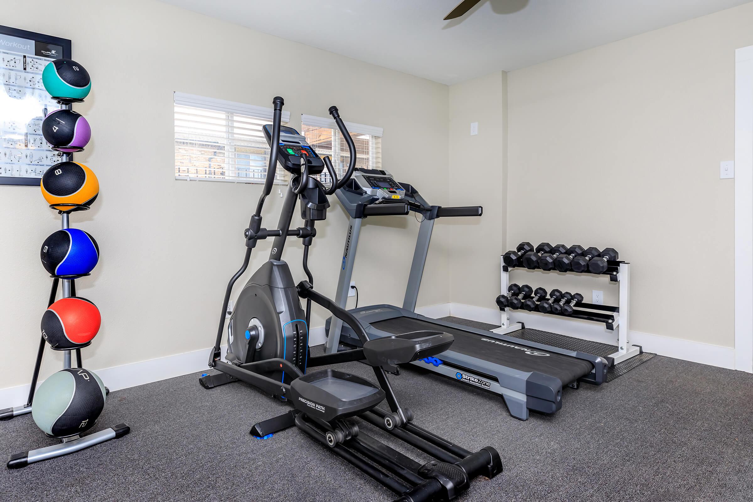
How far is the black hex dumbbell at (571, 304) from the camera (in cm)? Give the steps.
Edges: (567, 292), (567, 315)
True size ≈ 18.5 cm
Size in the image = 315 − 292 = 23 px
Focal length ≈ 430 px
Distance from the camera = focal length × true size ÷ size in the image = 430 × 18.5 ÷ 23 = 345.9 cm
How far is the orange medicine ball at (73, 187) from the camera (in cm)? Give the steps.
Edges: (40, 187), (99, 187)
True size ≈ 28.4 cm
Size in the image = 99 − 40 = 59 px
Distance from the camera = focal length × true size ÷ size in the image = 430 × 28.4 ÷ 59 = 207.0 cm
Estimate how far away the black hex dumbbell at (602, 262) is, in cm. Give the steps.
Edges: (590, 272), (616, 251)
True size ≈ 26.1 cm
Size in the image = √((616 − 590)² + (272 − 251)²) = 33 px
Distance from the camera = focal length × true size ÷ size in the image = 430 × 26.1 ÷ 33 = 340.1 cm
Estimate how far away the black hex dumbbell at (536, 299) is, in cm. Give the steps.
Edges: (543, 288), (526, 310)
True size ≈ 23.9 cm
Size in the image = √((543 − 526)² + (310 − 288)²) = 28 px
Distance from the camera = focal length × true size ÷ size in the image = 430 × 23.9 ÷ 28 = 367.0 cm
